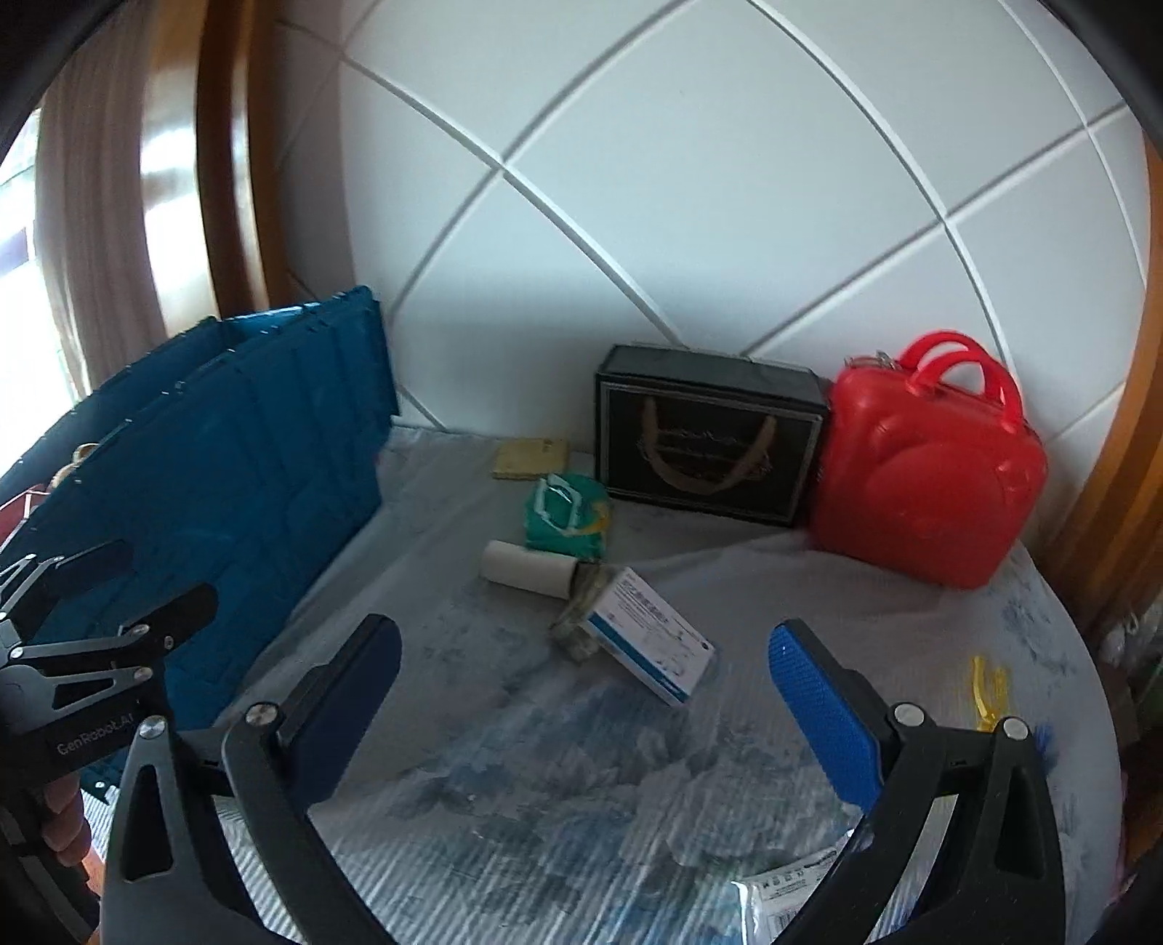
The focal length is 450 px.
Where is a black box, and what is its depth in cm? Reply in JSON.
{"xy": [717, 435], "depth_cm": 49.7}
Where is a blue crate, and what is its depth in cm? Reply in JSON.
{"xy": [240, 441], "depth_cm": 30.0}
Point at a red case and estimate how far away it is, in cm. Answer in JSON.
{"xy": [930, 470], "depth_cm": 36.1}
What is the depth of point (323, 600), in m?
0.451
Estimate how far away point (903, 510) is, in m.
0.396
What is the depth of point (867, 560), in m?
0.476
